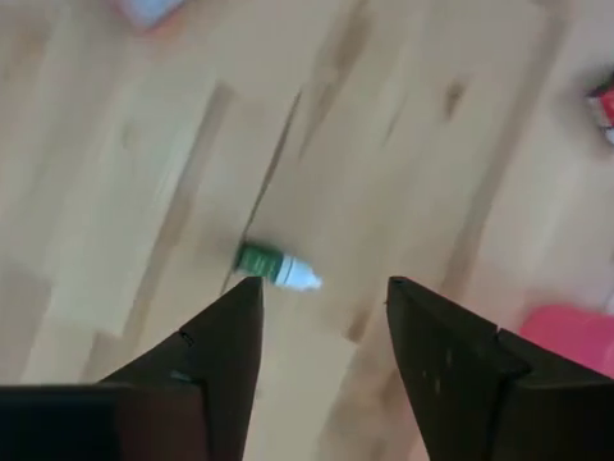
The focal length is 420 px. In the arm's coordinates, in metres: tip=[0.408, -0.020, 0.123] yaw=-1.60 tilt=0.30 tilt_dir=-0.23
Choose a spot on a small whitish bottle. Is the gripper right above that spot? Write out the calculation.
Small whitish bottle: at (264, 261)
Spot straight below the gripper: (298, 246)
Error right in the image ≈ -0.019 m
Error up in the image ≈ -0.007 m
Image right, in the arm's axes = (cos(yaw), sin(yaw)) = (cos(-1.60), sin(-1.60)) = (-0.029, -1.000)
Image up, in the arm's axes = (-sin(yaw), cos(yaw)) = (1.000, -0.029)
Move = error right × image right + error up × image up = -0.019 × (-0.029, -1.000) + (-0.007) × (1.000, -0.029) = (-0.006, 0.019) m
Goal = tip + move = (0.408, -0.020) + (-0.006, 0.019) = (0.402, -0.001) m
Length of the move = √((-0.006)² + 0.019²) = 0.01992 m
Lined up (within 0.02 m)? 0.01992 < 0.02, so yes
